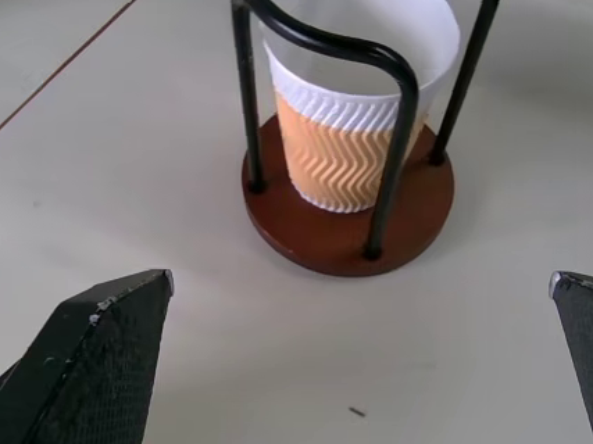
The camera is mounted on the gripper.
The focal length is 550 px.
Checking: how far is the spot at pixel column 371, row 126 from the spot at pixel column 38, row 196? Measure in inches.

7 inches

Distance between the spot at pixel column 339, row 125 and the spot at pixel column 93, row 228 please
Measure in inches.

5 inches

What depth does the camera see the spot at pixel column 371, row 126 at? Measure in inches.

7 inches

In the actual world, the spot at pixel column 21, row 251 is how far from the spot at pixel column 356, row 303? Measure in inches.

6 inches

